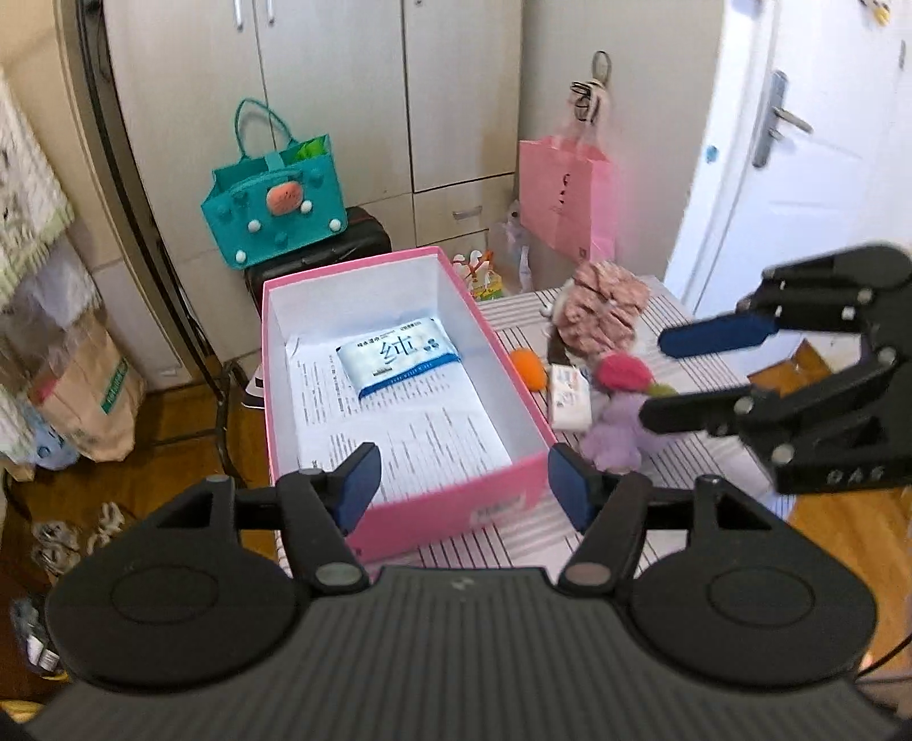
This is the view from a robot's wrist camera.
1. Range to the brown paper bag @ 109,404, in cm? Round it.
The brown paper bag @ 109,404 lies at roughly 86 centimetres from the camera.
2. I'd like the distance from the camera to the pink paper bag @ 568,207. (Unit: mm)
Along the camera's viewing axis, the pink paper bag @ 568,207 is 951 millimetres out.
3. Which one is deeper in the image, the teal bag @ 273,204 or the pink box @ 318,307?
Comparing the pink box @ 318,307 with the teal bag @ 273,204, the object at greater depth is the teal bag.
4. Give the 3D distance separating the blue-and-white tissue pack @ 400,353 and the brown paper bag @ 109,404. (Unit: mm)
The actual distance between the blue-and-white tissue pack @ 400,353 and the brown paper bag @ 109,404 is close to 972 millimetres.
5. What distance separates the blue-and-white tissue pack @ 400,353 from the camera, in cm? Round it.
From the lens, the blue-and-white tissue pack @ 400,353 is about 49 centimetres away.
